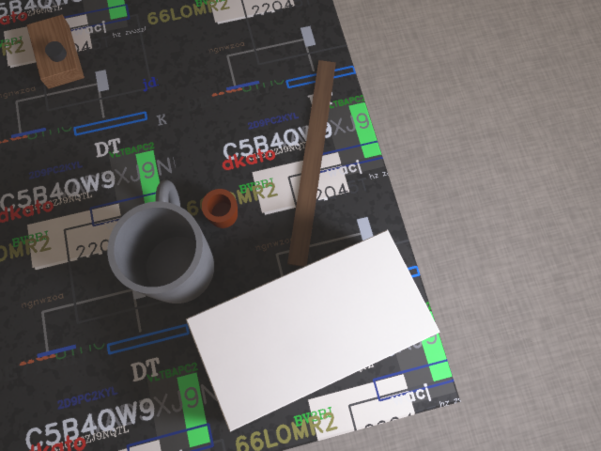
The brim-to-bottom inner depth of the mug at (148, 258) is 7.7cm.
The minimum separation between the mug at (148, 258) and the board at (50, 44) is 16.4cm.
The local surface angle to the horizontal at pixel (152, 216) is 89 degrees.
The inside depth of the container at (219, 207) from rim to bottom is 2.0cm.
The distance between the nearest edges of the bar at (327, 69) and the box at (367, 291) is 1.0cm.
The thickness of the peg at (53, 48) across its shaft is 1.7cm.
